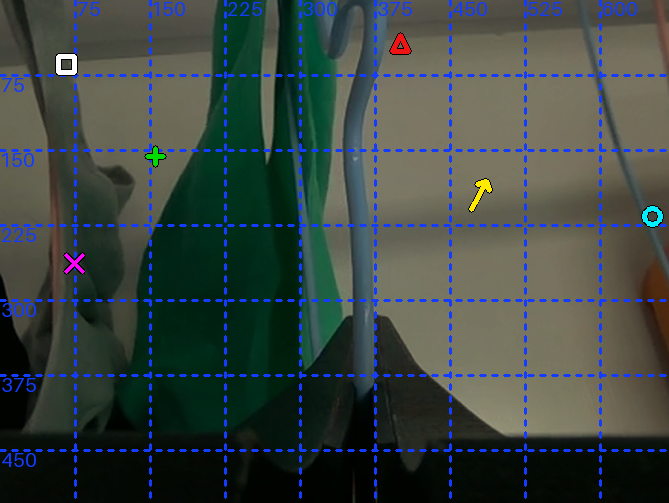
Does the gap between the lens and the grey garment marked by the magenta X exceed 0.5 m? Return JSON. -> {"value": false}
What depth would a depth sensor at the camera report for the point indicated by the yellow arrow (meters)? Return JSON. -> {"value_m": 0.646}
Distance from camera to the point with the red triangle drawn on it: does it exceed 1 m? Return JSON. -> {"value": false}
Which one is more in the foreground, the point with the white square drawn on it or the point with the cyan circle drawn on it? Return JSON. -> {"value": "point with the white square drawn on it"}
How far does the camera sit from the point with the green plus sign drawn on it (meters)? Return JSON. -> {"value_m": 0.617}
